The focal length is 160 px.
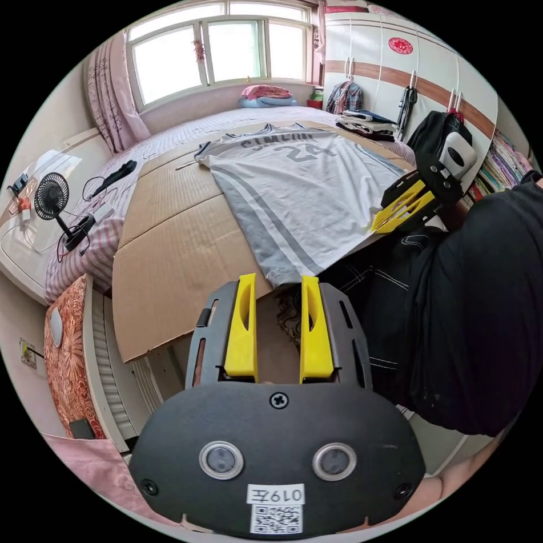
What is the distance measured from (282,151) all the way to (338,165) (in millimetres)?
168

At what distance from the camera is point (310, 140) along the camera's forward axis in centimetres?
47.3

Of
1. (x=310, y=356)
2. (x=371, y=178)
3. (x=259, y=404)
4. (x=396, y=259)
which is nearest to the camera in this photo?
(x=259, y=404)

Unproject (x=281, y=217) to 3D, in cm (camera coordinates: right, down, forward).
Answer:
(1.7, -8.9, 25.7)

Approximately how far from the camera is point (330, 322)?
0.264 feet

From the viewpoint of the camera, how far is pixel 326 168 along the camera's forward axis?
344mm

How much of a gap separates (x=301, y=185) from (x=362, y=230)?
0.505 ft

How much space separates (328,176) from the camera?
1.069 feet

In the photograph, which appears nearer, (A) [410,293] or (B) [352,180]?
(A) [410,293]

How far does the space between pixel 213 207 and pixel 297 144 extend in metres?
0.39

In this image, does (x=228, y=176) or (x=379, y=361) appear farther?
(x=228, y=176)

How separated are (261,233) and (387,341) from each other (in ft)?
0.78

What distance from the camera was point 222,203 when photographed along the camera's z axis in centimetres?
29.0

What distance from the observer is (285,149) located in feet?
1.34

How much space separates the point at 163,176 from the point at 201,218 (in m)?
0.35

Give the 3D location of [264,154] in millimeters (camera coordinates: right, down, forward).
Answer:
(-22, -337, 393)

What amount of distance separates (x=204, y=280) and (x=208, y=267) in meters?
0.02

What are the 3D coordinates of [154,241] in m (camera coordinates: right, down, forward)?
(-0.220, -0.057, 0.253)

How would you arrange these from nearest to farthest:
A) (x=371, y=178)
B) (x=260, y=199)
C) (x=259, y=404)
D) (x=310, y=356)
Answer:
(x=259, y=404), (x=310, y=356), (x=260, y=199), (x=371, y=178)

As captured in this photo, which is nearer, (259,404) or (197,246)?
(259,404)

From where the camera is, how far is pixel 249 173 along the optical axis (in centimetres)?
33.7

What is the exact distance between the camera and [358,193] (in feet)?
0.98

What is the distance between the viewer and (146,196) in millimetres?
353
